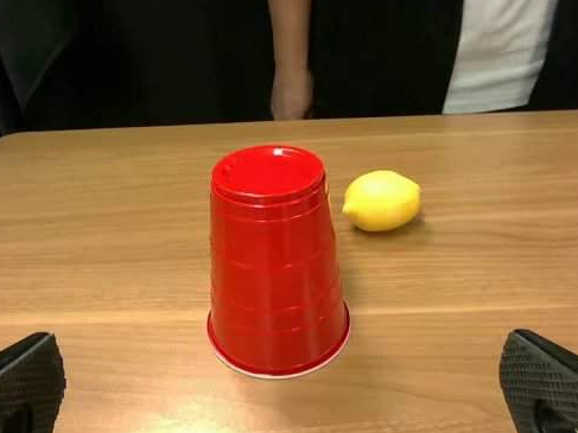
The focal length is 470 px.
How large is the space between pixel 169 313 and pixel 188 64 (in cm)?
43.1

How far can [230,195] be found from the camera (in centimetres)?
24.2

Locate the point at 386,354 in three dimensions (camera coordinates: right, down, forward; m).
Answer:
(0.059, 0.083, 0.284)

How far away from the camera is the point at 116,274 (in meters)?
0.357

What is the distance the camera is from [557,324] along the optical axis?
299mm

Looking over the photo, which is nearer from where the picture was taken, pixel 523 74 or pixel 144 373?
pixel 144 373

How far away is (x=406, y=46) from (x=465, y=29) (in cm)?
7.7

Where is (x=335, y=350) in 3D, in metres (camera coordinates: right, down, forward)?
(0.028, 0.082, 0.287)

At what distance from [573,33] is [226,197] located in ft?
1.937

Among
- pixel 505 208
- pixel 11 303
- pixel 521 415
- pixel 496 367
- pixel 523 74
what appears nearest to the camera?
pixel 521 415

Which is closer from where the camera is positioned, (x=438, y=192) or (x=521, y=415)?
(x=521, y=415)

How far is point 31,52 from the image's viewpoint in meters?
0.611

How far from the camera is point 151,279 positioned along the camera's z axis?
0.352m

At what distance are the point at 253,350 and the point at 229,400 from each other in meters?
0.030

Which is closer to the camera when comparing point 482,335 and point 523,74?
point 482,335

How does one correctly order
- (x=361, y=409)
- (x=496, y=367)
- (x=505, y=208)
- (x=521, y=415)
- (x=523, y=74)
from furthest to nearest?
(x=523, y=74), (x=505, y=208), (x=496, y=367), (x=361, y=409), (x=521, y=415)

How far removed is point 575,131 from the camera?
0.547 meters

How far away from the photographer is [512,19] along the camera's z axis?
23.04 inches

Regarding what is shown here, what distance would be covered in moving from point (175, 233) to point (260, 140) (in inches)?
7.97

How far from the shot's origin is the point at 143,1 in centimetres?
60.0

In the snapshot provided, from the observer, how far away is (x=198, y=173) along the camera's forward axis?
1.622 ft

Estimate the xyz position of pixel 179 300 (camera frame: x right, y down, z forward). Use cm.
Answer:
(-7.8, 6.0, 33.0)

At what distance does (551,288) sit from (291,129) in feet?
1.163
